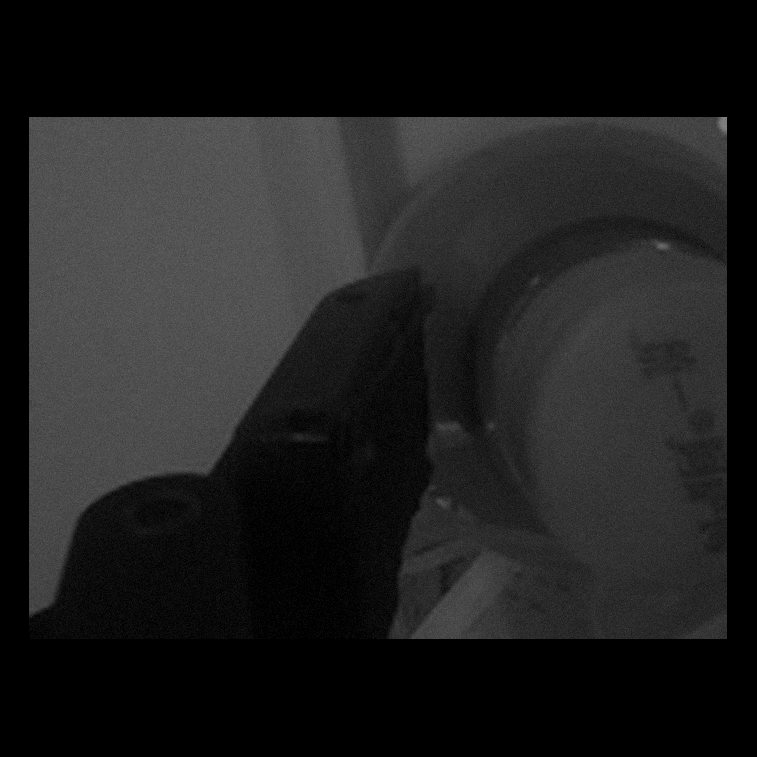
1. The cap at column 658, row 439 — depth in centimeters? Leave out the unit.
8.5
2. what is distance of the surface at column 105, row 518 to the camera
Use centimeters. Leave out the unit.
7.1
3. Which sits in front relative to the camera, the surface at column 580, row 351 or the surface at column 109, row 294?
surface at column 580, row 351
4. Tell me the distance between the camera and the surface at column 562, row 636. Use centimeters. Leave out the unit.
18.0
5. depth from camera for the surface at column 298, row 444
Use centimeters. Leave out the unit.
7.4
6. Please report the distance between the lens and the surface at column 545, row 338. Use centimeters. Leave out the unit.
8.7
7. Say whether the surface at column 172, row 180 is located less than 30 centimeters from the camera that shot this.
Yes.
